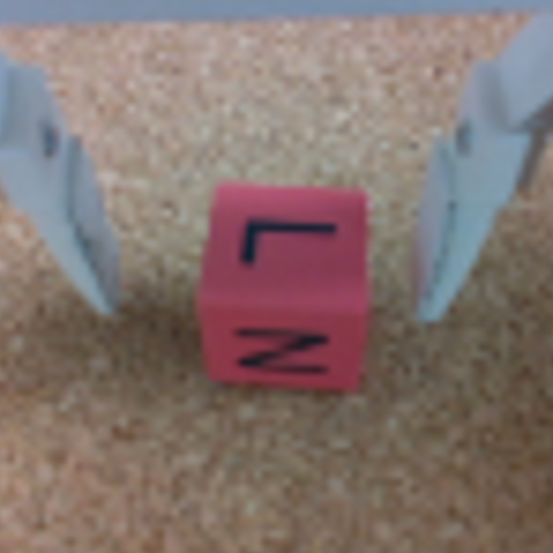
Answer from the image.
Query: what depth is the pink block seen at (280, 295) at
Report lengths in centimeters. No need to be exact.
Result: 16 centimeters.
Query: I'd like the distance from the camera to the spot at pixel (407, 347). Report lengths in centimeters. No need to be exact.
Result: 19 centimeters.
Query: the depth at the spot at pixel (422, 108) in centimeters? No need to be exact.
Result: 24 centimeters.
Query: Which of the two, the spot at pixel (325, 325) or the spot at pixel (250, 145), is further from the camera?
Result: The spot at pixel (250, 145).
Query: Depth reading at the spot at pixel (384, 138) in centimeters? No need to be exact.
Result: 24 centimeters.
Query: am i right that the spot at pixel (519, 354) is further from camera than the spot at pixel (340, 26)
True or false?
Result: False.
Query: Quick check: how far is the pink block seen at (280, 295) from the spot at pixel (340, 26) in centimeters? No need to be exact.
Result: 14 centimeters.
